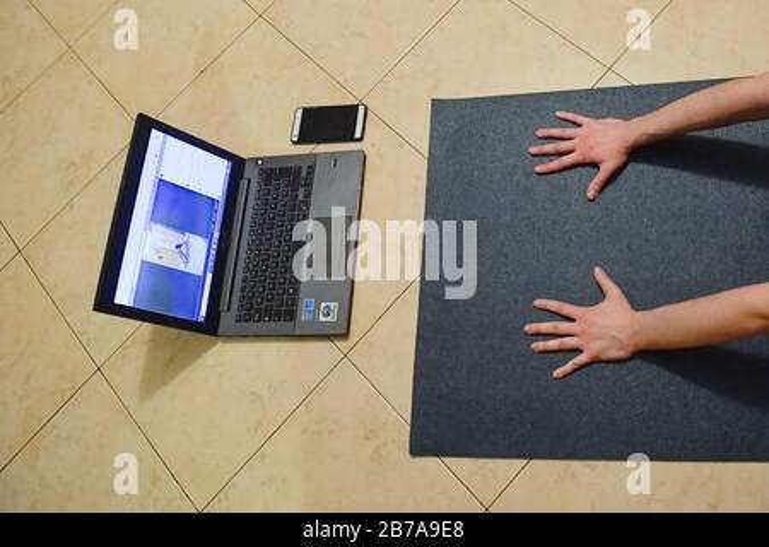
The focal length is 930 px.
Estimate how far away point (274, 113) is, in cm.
179.1
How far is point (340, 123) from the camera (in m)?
1.735
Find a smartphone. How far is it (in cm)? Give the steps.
Pixel: (328, 123)
Edge pixels: (293, 129), (364, 120)
Apparent size = √((364 − 293)² + (129 − 120)²) = 72 px
True size ≈ 13.5 cm
Depth = focal length × true size ÷ apparent size = 930 × 13.5 ÷ 72 = 174.4 cm
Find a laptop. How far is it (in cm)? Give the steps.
Pixel: (231, 238)
Edge pixels: (111, 228), (354, 245)
Apparent size = √((354 − 111)² + (245 − 228)²) = 244 px
True size ≈ 42.2 cm
Depth = focal length × true size ÷ apparent size = 930 × 42.2 ÷ 244 = 160.8 cm
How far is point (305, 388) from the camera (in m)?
1.579
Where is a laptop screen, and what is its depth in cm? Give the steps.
Pixel: (173, 229)
Edge pixels: (161, 313), (187, 144)
Apparent size = √((187 − 161)² + (313 − 144)²) = 171 px
True size ≈ 28.7 cm
Depth = focal length × true size ÷ apparent size = 930 × 28.7 ÷ 171 = 156.1 cm
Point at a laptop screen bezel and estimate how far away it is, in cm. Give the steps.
Pixel: (127, 219)
Edge pixels: (152, 322), (173, 127)
Apparent size = √((173 − 152)² + (322 − 127)²) = 196 px
True size ≈ 31.2 cm
Depth = focal length × true size ÷ apparent size = 930 × 31.2 ÷ 196 = 148.0 cm
